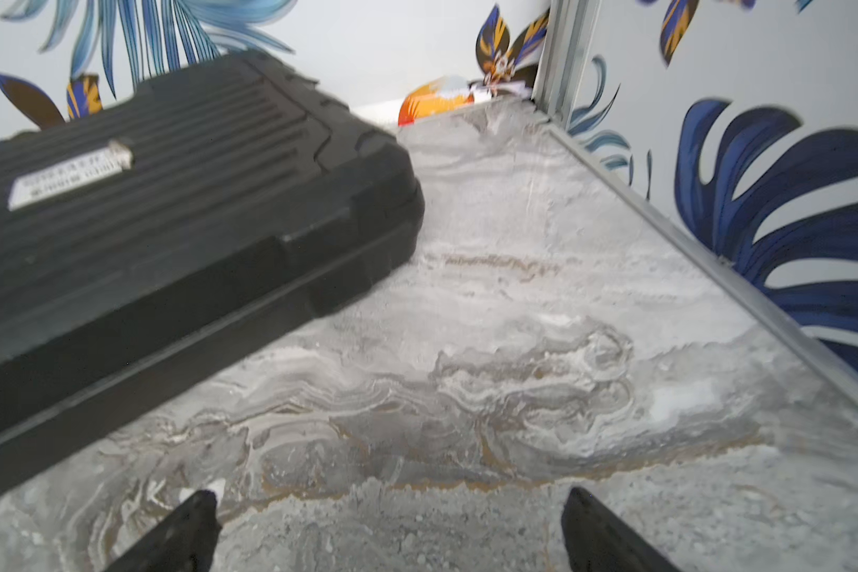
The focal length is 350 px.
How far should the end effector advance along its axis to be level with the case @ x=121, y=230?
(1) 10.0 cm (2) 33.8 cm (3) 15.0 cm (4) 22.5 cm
(1)
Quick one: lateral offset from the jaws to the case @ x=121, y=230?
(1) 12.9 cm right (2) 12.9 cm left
(2)
